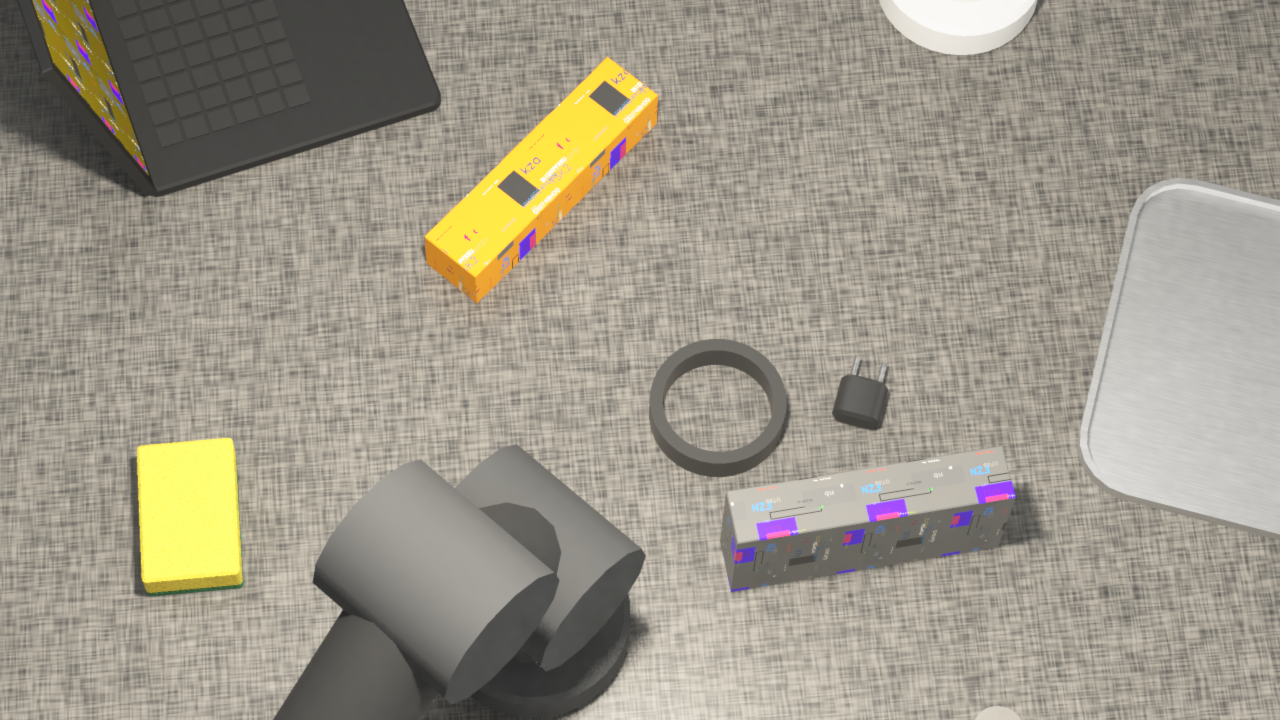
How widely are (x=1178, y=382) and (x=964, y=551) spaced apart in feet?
0.657

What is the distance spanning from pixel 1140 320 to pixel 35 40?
30.72 inches

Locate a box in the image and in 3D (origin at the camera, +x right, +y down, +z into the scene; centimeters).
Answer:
(865, 518), at (14.6, 10.3, 191.3)

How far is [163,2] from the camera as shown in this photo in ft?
7.076

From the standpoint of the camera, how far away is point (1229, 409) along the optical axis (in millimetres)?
2046

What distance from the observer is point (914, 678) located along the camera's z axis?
1961 mm

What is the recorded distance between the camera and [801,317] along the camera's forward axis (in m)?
2.072

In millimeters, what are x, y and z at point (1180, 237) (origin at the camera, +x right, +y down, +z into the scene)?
(384, -87, 2102)

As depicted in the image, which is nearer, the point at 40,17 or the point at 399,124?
the point at 40,17

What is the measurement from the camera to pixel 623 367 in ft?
6.736

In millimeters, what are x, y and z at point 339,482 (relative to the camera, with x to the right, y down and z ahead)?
(-205, 83, 2012)

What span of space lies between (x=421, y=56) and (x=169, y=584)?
17.32 inches

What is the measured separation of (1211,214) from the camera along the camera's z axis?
6.923 feet

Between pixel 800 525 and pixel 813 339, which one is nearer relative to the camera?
pixel 800 525

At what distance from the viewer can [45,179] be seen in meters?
2.107

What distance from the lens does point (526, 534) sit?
1.770 metres

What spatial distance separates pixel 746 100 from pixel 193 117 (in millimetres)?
398

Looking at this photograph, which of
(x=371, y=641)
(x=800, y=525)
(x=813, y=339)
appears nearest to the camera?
(x=371, y=641)
